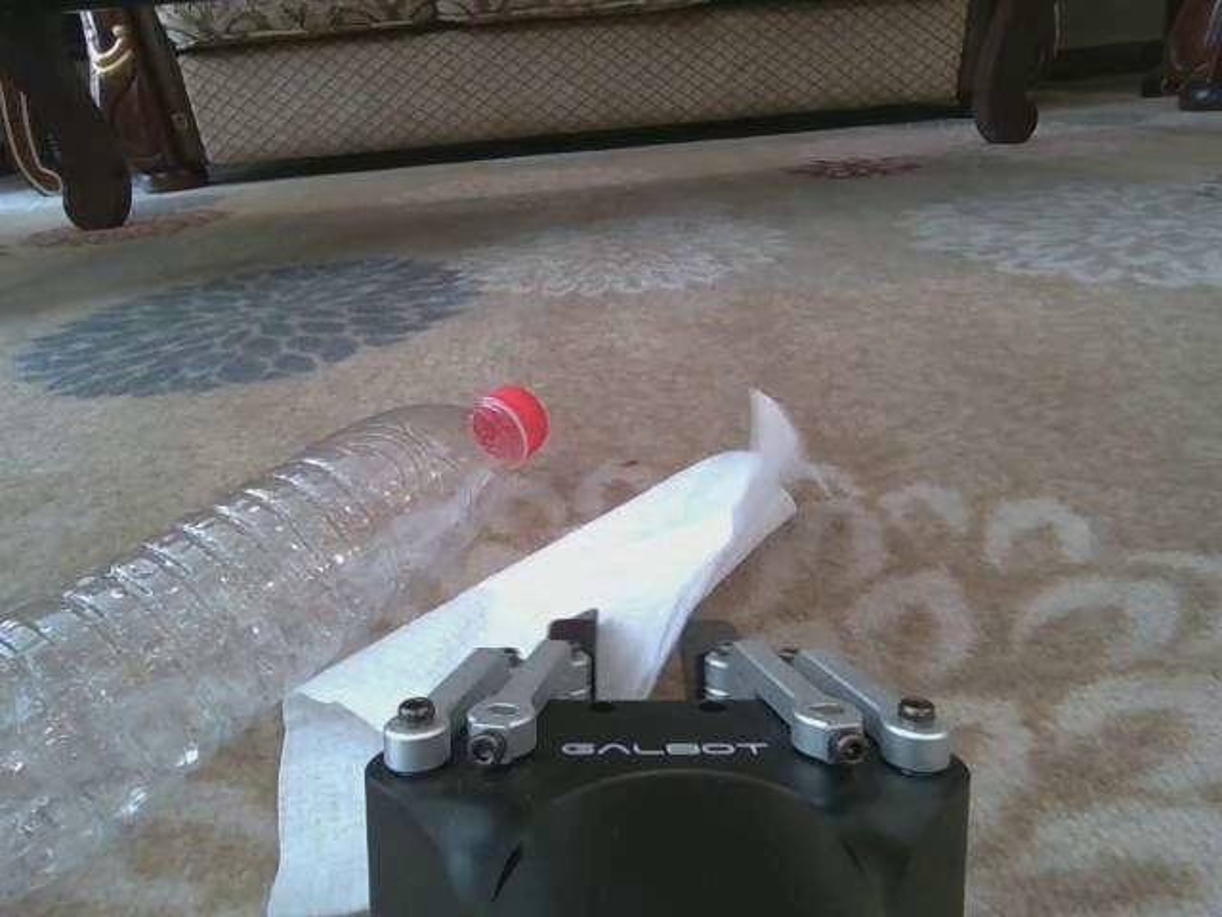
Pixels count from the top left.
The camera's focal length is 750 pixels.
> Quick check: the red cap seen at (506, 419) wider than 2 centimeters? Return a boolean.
true
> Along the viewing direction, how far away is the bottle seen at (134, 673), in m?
It's roughly 0.195 meters from the lens.
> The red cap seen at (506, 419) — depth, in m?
Around 0.309 meters.
